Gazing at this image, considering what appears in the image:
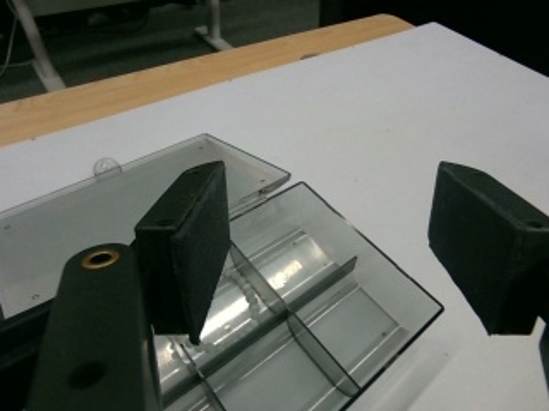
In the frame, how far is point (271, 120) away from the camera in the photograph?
0.38m

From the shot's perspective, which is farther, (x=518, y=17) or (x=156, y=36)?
(x=156, y=36)

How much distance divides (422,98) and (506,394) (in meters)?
0.33

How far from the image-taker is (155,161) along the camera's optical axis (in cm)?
32.3

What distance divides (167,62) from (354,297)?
1688 millimetres

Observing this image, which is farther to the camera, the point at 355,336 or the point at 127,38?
the point at 127,38

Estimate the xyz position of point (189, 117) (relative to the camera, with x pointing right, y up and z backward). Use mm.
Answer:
(-83, 87, -374)

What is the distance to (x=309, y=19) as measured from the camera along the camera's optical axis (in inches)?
83.60

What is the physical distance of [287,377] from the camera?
0.21m

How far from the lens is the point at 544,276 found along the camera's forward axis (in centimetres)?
7.3

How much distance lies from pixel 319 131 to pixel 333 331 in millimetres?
212

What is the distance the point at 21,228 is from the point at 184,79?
0.25 meters

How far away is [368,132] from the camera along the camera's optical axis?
38.0cm

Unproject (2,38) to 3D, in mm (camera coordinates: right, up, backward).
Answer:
(-1158, 716, -1680)

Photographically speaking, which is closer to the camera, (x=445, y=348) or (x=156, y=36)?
(x=445, y=348)

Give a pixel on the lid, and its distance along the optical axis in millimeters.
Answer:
(60, 228), 271 millimeters

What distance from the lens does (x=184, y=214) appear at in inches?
3.14

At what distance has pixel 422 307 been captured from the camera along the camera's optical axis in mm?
210
